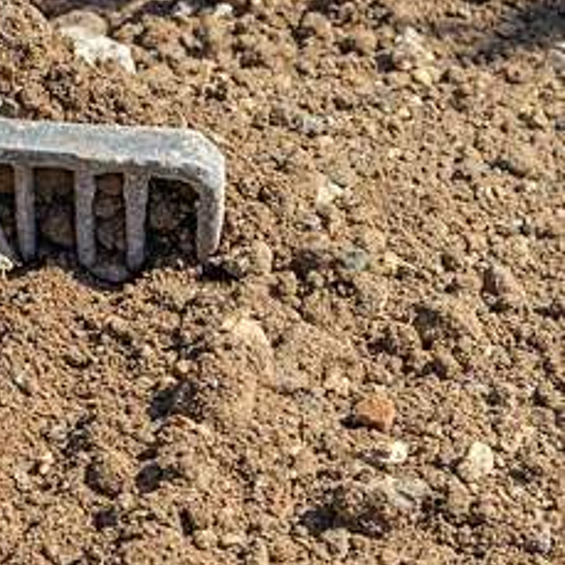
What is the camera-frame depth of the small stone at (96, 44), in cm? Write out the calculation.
Edge pixels: (63, 20), (130, 75)
Physical size across the view: about 9.0 cm
Size in the image = sqrt((130 - 63)^2 + (75 - 20)^2) = 87 px
Focal length: about 4940 px
Distance = focal length * physical size / size in the image = 4940 * 9.0 / 87 = 511.0 cm
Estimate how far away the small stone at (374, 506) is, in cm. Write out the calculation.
Edge pixels: (321, 506), (421, 506)
Physical size across the view: about 8.1 cm
Size in the image = 421 - 321 = 100 px
Distance = focal length * physical size / size in the image = 4940 * 8.1 / 100 = 400.1 cm
